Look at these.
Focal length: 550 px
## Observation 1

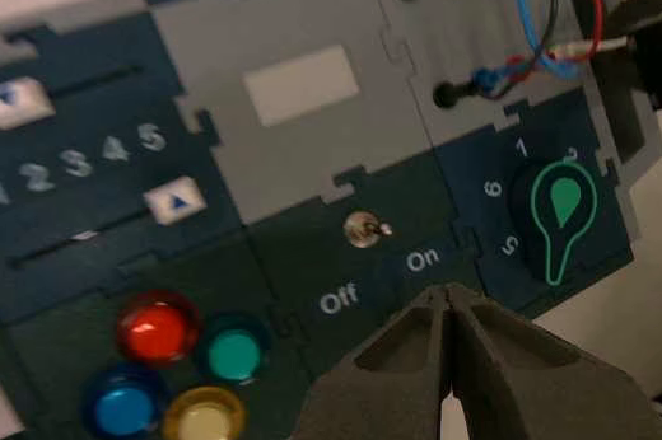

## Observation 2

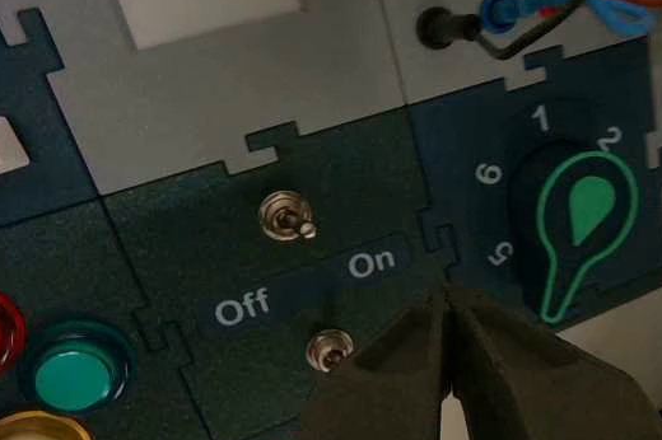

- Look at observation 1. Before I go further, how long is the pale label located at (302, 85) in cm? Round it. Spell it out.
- five centimetres
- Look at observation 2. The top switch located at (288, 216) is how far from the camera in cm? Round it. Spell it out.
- eighteen centimetres
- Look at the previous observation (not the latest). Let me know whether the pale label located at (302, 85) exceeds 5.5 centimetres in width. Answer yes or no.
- no
